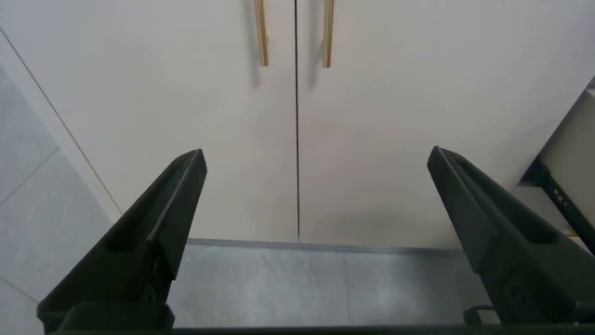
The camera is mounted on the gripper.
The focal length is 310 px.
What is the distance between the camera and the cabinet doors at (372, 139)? Its depth is about 48.3 centimetres.
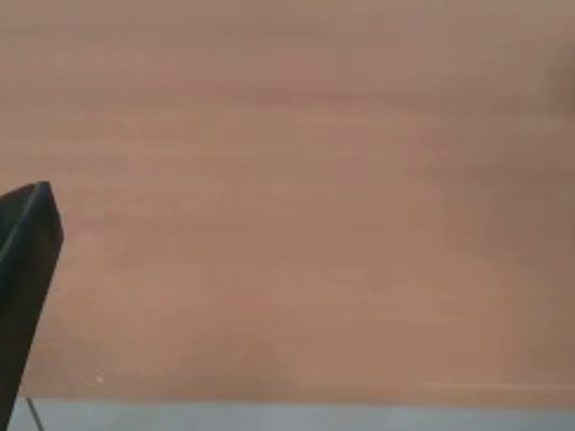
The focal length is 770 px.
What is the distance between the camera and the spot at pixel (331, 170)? Its depth is about 48.6 centimetres.
